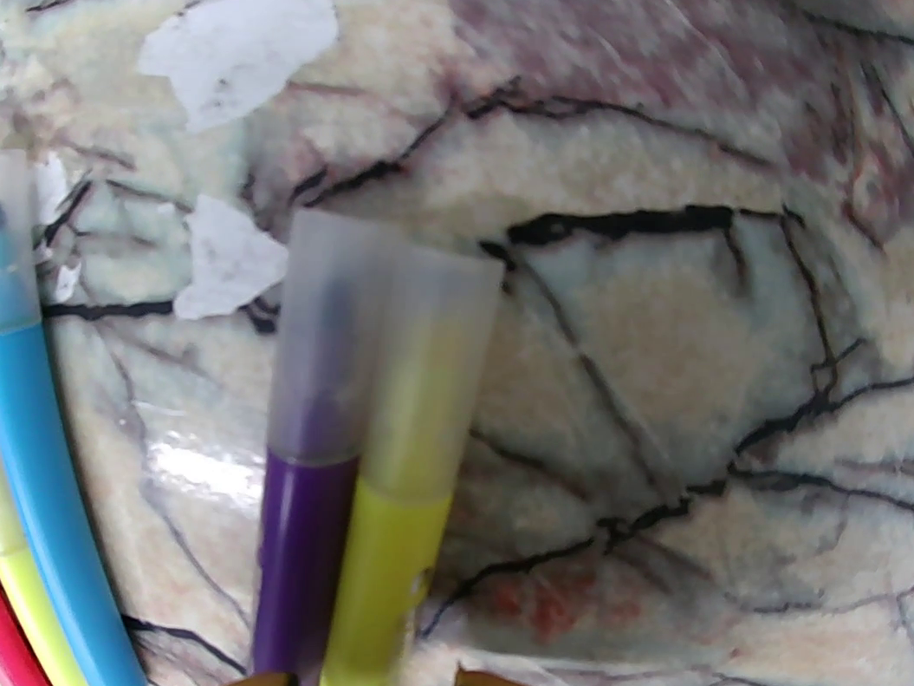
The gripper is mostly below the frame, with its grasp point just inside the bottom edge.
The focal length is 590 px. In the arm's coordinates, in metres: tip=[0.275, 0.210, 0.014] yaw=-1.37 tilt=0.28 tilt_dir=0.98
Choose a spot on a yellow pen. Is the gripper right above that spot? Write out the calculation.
Yellow pen: pixel (391, 574)
Spot straight below the gripper: (390, 652)
Gap right in the picture ≈ -0.001 m
Gap up in the picture ≈ 0.017 m
Picture right, in the arm's axes = (cos(yaw), sin(yaw)) = (cos(-1.37), sin(-1.37)) = (0.199, -0.980)
Picture up, in the arm's axes = (-sin(yaw), cos(yaw)) = (0.980, 0.199)
Move = gap right · picture right + gap up · picture up = -0.001 · (0.199, -0.980) + 0.017 · (0.980, 0.199) = (0.016, 0.004) m
New position = tip + move = (0.275, 0.210) + (0.016, 0.004) = (0.291, 0.214) m
Length of the move = √(0.016² + 0.004²) = 0.016 m
Lined up (within 0.02 m)? 0.016 < 0.02, so yes
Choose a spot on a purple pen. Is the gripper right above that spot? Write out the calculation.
Purple pen: pixel (302, 557)
Spot straight below the gripper: (390, 652)
Gap right in the picture ≈ -0.015 m
Gap up in the picture ≈ 0.018 m
Picture right, in the arm's axes = (cos(yaw), sin(yaw)) = (cos(-1.37), sin(-1.37)) = (0.199, -0.980)
Picture up, in the arm's axes = (-sin(yaw), cos(yaw)) = (0.980, 0.199)
Move = gap right · picture right + gap up · picture up = -0.015 · (0.199, -0.980) + 0.018 · (0.980, 0.199) = (0.015, 0.018) m
New position = tip + move = (0.275, 0.210) + (0.015, 0.018) = (0.290, 0.228) m
Length of the move = √(0.015² + 0.018²) = 0.023 m
Lined up (within 0.02 m)? 0.023 ≥ 0.02, so no
